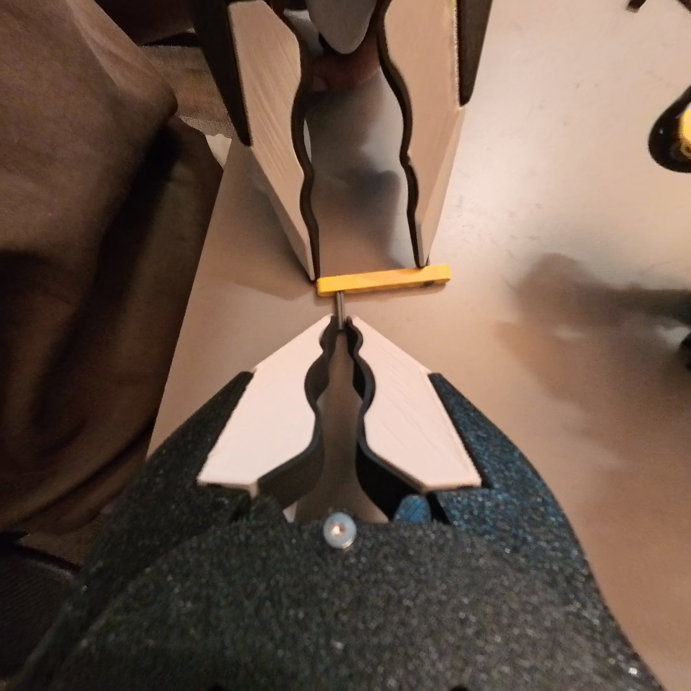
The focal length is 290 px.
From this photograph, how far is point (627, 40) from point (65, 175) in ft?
1.09

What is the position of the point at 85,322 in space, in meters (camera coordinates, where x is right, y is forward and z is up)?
(-0.148, 0.166, 0.013)

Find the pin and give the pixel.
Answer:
(339, 308)

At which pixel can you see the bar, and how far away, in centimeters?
(381,280), 15.3 centimeters

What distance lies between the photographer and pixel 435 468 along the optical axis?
0.07 m

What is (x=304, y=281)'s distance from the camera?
0.16m

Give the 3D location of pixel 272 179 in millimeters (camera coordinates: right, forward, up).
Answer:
(-32, 128, 73)

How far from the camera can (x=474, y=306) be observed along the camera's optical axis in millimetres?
157

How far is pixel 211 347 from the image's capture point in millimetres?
156

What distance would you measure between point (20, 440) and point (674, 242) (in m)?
0.38

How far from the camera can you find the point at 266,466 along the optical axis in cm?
6.6

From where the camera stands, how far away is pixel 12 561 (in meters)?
0.21

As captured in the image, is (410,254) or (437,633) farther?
(410,254)

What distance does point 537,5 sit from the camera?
19.4 cm

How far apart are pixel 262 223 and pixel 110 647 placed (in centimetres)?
17.3

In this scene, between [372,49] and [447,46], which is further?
[372,49]

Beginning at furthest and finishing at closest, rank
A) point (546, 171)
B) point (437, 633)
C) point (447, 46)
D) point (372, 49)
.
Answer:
1. point (546, 171)
2. point (372, 49)
3. point (447, 46)
4. point (437, 633)

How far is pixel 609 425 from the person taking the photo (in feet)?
0.47

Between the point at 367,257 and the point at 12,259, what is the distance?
153 mm
